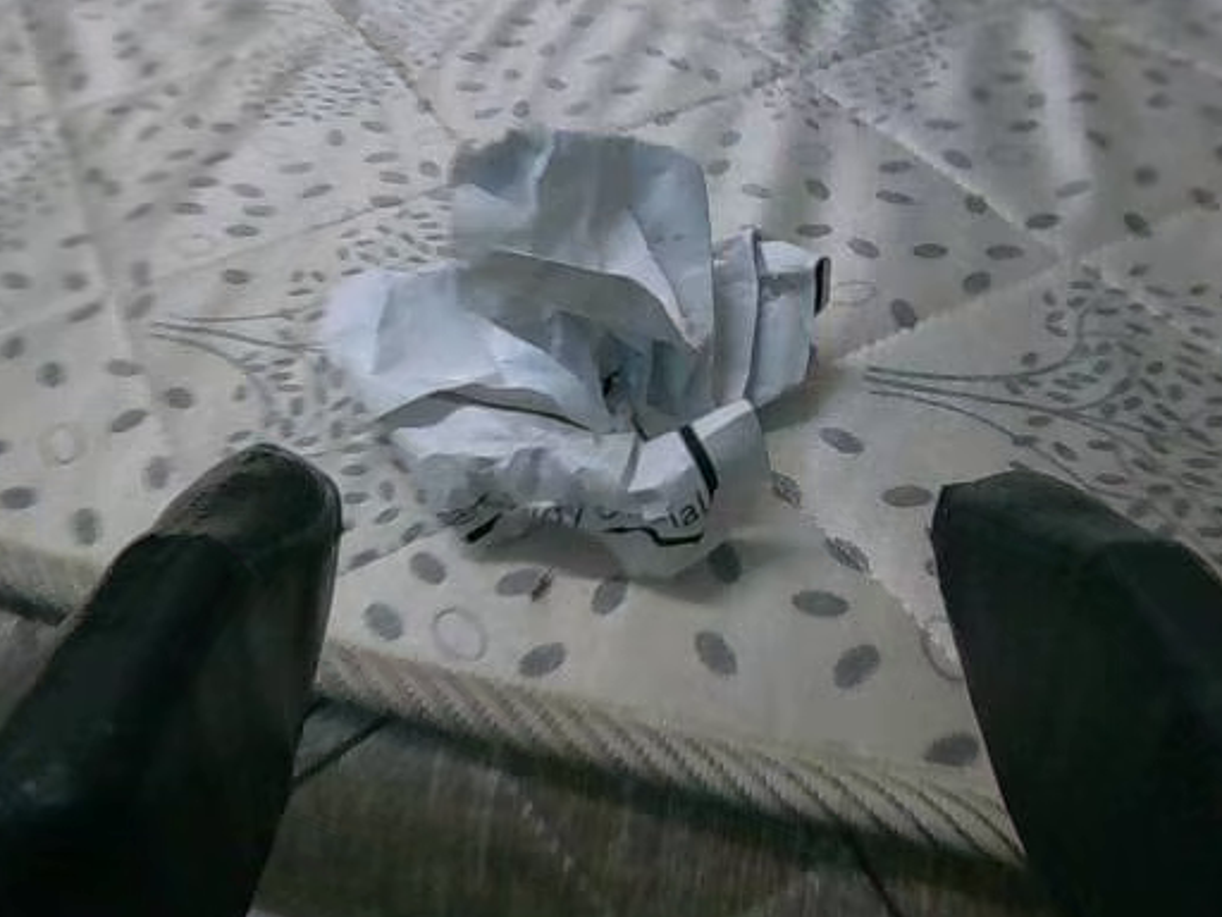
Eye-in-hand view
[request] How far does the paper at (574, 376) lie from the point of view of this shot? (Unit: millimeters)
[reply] about 160 mm
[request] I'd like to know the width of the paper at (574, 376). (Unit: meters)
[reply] about 0.063 m
